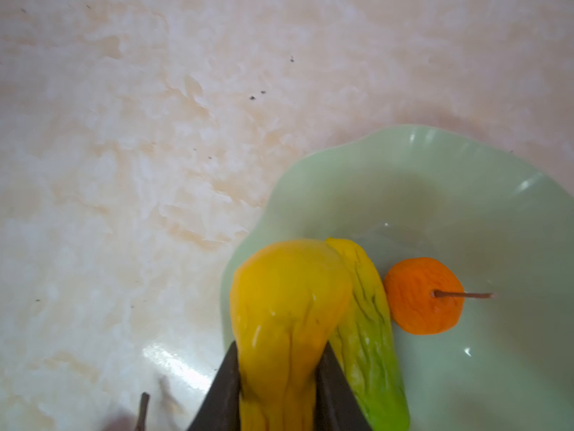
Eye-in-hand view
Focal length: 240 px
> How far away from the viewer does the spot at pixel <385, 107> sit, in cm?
22.1
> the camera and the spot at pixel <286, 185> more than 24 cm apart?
No.
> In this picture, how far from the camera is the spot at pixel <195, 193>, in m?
0.224
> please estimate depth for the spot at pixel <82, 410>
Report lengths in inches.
8.0
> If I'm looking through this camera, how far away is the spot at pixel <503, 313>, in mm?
171
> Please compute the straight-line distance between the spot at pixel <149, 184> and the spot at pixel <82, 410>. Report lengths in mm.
196
